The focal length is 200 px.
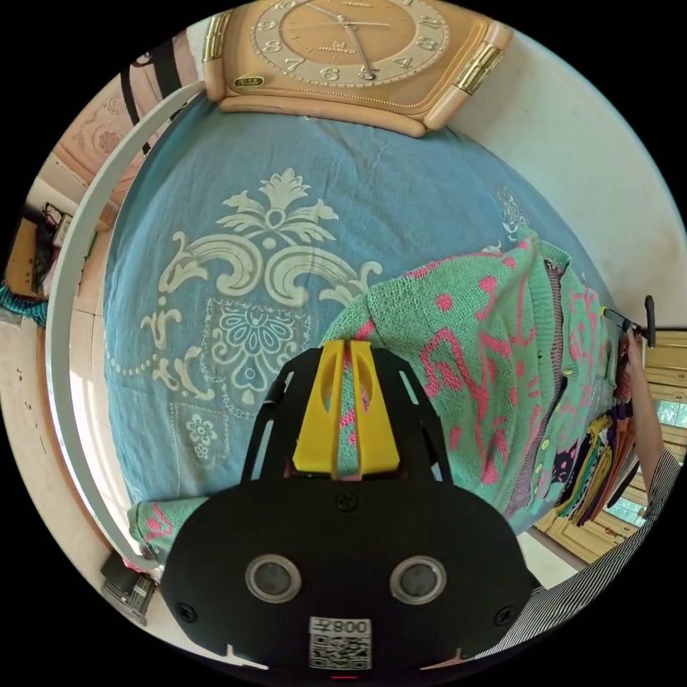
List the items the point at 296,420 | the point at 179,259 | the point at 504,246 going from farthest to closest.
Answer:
the point at 504,246
the point at 179,259
the point at 296,420

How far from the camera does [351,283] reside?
183 millimetres

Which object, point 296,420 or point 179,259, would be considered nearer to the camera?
point 296,420

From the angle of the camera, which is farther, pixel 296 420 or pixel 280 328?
pixel 280 328

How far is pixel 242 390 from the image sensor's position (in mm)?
175

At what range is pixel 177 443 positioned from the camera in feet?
0.54

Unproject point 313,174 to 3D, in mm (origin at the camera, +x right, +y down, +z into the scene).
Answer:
(-35, -188, 166)

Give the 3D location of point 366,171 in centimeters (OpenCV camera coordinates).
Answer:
(2.3, -20.3, 17.5)

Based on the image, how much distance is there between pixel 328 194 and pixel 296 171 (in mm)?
49

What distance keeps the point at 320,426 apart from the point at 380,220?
0.20 meters

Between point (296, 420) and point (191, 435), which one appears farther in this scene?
point (191, 435)

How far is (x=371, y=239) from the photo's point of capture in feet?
0.60

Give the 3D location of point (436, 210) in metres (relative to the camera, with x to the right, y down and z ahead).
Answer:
(0.107, -0.166, 0.192)

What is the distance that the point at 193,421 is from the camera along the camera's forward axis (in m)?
0.17

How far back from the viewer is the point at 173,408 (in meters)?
0.16

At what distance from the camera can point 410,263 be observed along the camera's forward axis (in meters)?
0.19

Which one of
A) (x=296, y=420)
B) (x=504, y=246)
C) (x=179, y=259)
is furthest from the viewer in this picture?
(x=504, y=246)

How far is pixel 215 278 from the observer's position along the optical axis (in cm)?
16.0

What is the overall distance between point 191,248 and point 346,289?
166 mm

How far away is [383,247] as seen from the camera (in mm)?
185

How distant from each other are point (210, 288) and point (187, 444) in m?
0.17

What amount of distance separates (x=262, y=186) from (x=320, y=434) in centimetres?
23.4

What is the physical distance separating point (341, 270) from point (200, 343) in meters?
0.15
